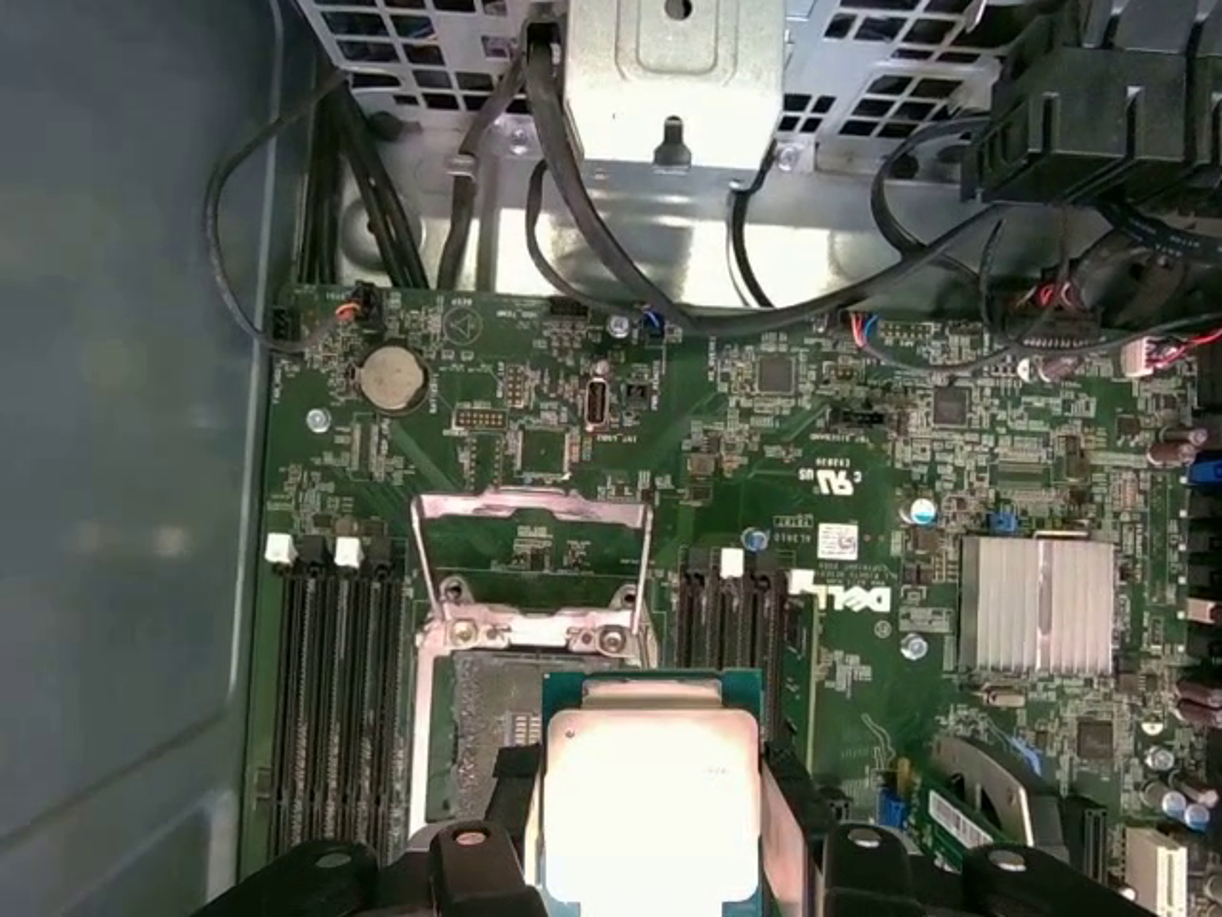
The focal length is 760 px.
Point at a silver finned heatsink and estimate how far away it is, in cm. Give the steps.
Location: (1037, 608)
Edge pixels: (961, 606), (1114, 606)
Apparent size = 1114 - 961 = 153 px
Physical size ≈ 4.6 cm
Depth = focal length × physical size / apparent size = 760 × 4.6 / 153 = 22.8 cm
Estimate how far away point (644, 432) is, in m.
0.244
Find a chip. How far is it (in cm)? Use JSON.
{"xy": [650, 803], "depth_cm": 14.8}
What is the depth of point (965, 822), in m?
0.195
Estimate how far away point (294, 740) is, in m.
0.235
